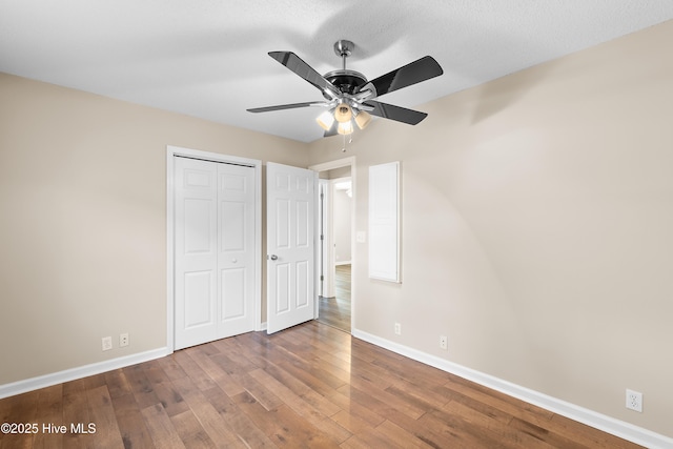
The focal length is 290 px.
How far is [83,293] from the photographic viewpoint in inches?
102

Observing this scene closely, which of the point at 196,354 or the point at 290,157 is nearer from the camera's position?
the point at 196,354

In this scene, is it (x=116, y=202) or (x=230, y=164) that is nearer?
(x=116, y=202)

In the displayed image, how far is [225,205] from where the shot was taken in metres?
3.46

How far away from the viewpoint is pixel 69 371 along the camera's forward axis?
8.23 ft

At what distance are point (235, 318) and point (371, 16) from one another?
3338mm

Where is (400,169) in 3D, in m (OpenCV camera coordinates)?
(0.67, -0.58, 3.06)

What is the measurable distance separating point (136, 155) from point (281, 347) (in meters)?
2.48

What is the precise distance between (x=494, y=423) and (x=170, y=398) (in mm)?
2390

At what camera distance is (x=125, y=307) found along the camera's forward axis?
2801mm

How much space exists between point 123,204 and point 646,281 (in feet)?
13.5

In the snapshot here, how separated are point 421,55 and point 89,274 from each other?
3317 mm

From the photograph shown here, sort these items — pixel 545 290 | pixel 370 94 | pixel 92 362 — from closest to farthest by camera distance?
1. pixel 370 94
2. pixel 545 290
3. pixel 92 362

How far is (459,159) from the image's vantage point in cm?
262

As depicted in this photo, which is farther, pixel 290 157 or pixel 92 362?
pixel 290 157

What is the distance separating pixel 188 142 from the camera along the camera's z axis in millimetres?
3201

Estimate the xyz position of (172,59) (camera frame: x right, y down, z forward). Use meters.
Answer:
(-1.19, -1.20, 2.11)

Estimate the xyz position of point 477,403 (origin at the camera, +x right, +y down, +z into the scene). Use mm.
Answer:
(1072, 1355, 2199)

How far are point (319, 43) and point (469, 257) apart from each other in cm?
205

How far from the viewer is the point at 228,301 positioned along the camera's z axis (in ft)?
11.5

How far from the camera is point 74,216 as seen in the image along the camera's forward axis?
2.55 m

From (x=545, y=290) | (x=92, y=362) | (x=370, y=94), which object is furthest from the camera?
(x=92, y=362)

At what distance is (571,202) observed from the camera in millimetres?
2037
